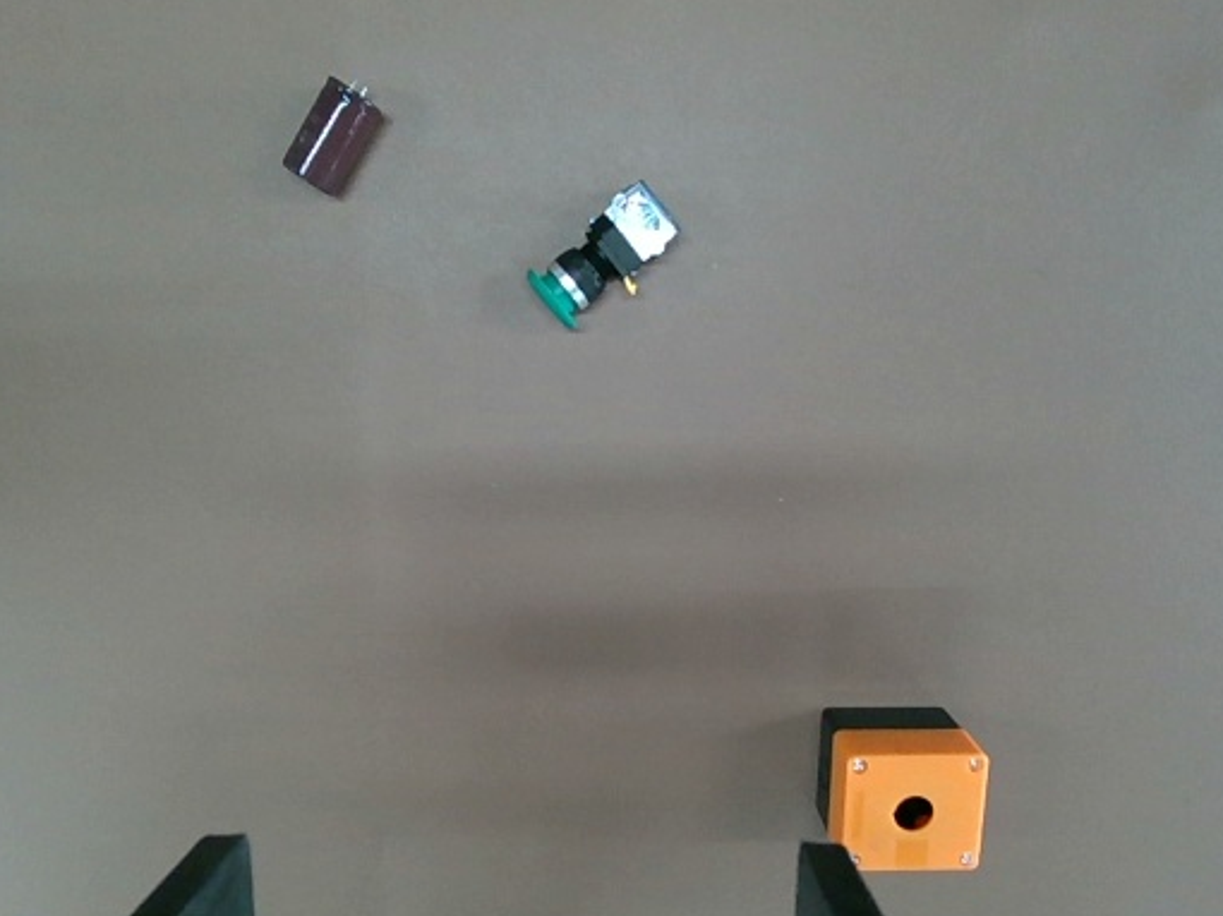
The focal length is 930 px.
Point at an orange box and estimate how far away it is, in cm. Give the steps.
Position in the image: (900, 773)
Edges: (904, 708), (904, 869)
Size in the image = 869 − 708 = 161 px
True size ≈ 9.1 cm
Distance from the camera = focal length × true size ÷ size in the image = 930 × 9.1 ÷ 161 = 52.6 cm
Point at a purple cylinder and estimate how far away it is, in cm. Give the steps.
Position in the image: (334, 137)
Edges: (309, 181), (361, 90)
Size in the image = √((361 − 309)² + (181 − 90)²) = 105 px
True size ≈ 5.3 cm
Distance from the camera = focal length × true size ÷ size in the image = 930 × 5.3 ÷ 105 = 46.9 cm
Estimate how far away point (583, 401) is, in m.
0.521
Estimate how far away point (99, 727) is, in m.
0.570
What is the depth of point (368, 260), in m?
0.504
